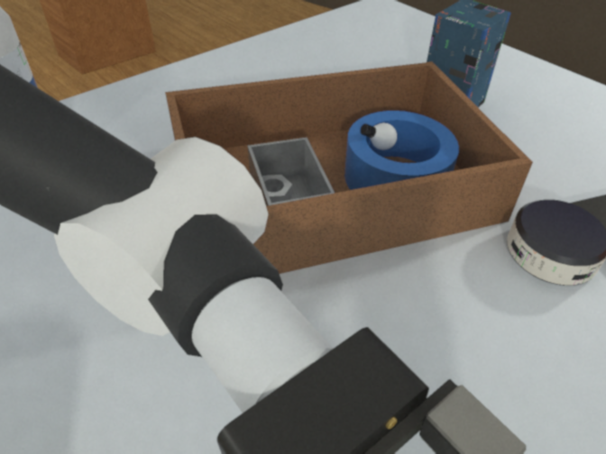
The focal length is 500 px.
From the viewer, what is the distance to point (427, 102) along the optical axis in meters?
0.591

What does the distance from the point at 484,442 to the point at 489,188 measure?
11.72 inches

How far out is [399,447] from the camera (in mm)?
209

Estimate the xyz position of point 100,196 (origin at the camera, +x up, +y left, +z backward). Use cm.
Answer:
(1.5, 9.9, -25.7)

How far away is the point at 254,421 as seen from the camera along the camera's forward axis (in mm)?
198

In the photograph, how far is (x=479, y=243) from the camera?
0.473 metres

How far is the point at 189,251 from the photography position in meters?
0.248

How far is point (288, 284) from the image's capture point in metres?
0.436

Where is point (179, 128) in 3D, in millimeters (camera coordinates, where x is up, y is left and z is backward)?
(90, 112, -470)

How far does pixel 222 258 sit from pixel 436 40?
1.488ft

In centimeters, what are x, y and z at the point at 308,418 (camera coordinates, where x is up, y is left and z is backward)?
(-7.5, -0.2, -19.8)

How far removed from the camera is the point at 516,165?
0.439 meters

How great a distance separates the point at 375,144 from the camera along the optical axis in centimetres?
51.3

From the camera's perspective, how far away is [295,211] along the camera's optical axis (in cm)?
39.8

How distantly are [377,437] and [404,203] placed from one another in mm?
257
